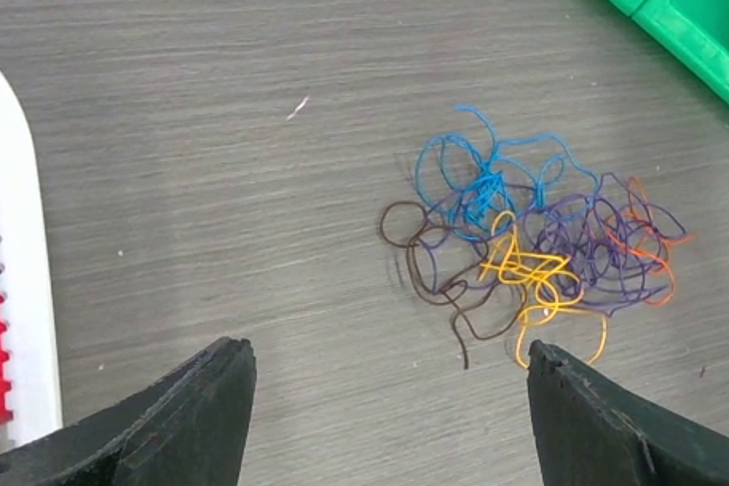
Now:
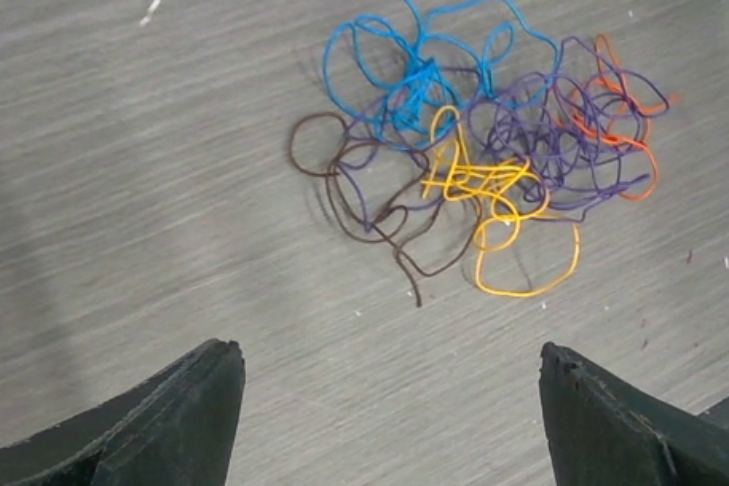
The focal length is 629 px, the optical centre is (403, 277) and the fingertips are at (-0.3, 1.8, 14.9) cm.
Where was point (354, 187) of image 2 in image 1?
[431, 257]
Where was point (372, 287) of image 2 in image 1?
[429, 345]
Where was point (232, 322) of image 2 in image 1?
[312, 352]
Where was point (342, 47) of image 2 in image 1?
[431, 156]
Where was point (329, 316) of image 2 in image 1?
[391, 362]
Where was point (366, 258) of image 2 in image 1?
[427, 320]
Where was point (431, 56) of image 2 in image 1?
[499, 171]
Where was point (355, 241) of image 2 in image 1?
[423, 302]
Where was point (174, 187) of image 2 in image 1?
[288, 237]
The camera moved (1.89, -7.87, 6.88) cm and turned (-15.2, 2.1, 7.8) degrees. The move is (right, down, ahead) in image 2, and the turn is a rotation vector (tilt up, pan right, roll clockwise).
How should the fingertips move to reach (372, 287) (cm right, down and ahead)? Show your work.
Same point in image 1: (429, 345)
Lens distortion: small
With the camera's turn undone = (429, 345) rotated by (15.2, -2.1, -7.8) degrees = (404, 175)
Parallax in y = 175 - 287 = -112 px
Pixels from centre = 175 - 277 = -102 px
Depth = (focal length * move down - pixels from centre * move ahead) / parallax = (629 * (-7.87) - (-102) * 6.88) / (-112) = (-4950.23 - (-701.76)) / (-112) = -4248.47 / (-112) = 37.9 cm
Right of the camera = (x - centre x) * depth / focal length = (372 - 403) * 37.9 / 629 = -1.9 cm
Down from the camera = (y - centre y) * depth / focal length = (287 - 277) * 37.9 / 629 = 0.6 cm
Offset = (right, down, depth) - fingertips = (-1.9, 0.6, 37.9) - (-0.3, 1.8, 14.9) = (-1.6, -1.2, 23.0) cm
Is that point where the fingertips would close? no
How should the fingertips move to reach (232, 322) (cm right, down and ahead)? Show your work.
Same point in image 1: (312, 352)
Lens distortion: small
With the camera's turn undone = (312, 352) rotated by (15.2, -2.1, -7.8) degrees = (288, 198)
Parallax in y = 198 - 322 = -124 px
Pixels from centre = 198 - 277 = -79 px
Depth = (focal length * move down - pixels from centre * move ahead) / parallax = (629 * (-7.87) - (-79) * 6.88) / (-124) = (-4950.23 - (-543.52)) / (-124) = -4406.71 / (-124) = 35.5 cm
Right of the camera = (x - centre x) * depth / focal length = (232 - 403) * 35.5 / 629 = -9.7 cm
Down from the camera = (y - centre y) * depth / focal length = (322 - 277) * 35.5 / 629 = 2.5 cm
Offset = (right, down, depth) - fingertips = (-9.7, 2.5, 35.5) - (-0.3, 1.8, 14.9) = (-9.4, 0.7, 20.6) cm
Is that point where the fingertips would close? no
